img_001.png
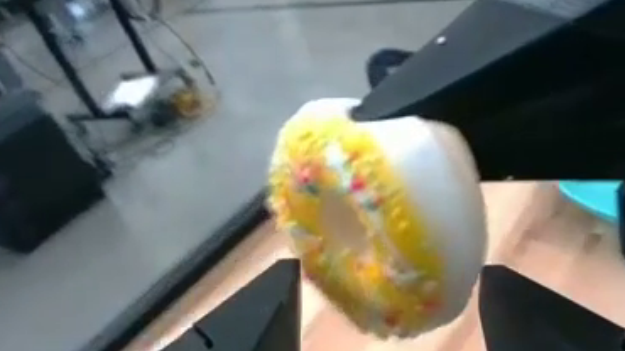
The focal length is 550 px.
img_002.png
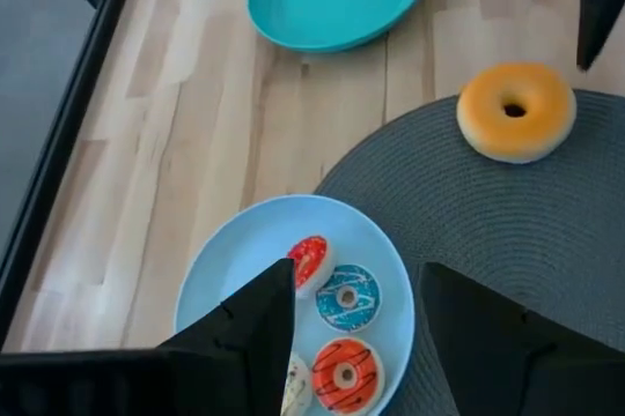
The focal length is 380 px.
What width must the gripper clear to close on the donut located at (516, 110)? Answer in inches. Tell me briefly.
Close to 3.2 inches.

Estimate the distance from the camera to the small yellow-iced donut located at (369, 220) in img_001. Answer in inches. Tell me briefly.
Depth: 3.5 inches.

